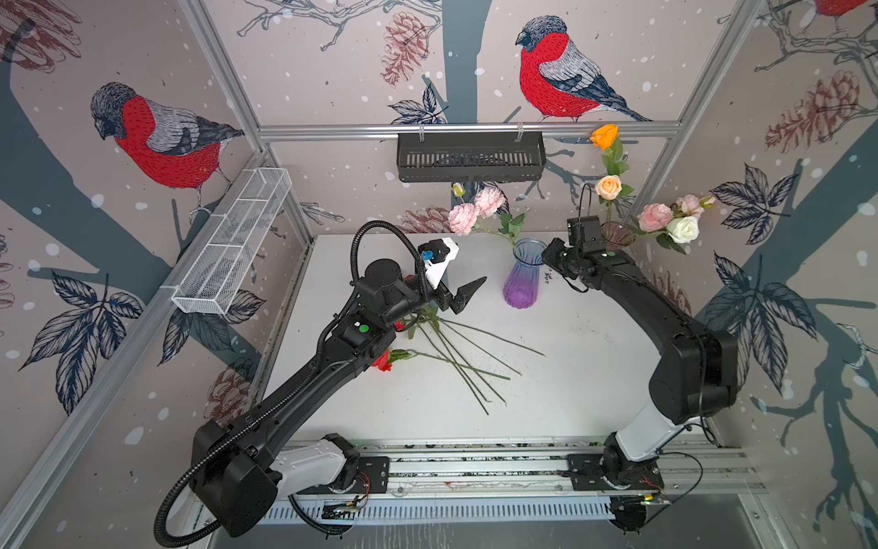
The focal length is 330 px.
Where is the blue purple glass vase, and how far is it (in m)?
(521, 287), 1.095 m
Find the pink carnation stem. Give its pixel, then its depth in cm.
(656, 217), 82.9 cm
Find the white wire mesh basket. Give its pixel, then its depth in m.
(256, 197), 0.919 m
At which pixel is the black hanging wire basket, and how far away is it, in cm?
(443, 159), 109.7 cm
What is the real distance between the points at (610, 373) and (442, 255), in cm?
65.0
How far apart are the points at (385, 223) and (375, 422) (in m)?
0.563
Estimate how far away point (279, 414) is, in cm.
43.0
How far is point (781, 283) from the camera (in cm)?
66.6
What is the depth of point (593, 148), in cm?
93.3
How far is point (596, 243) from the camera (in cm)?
68.9
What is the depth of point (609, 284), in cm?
61.3
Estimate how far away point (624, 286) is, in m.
0.578
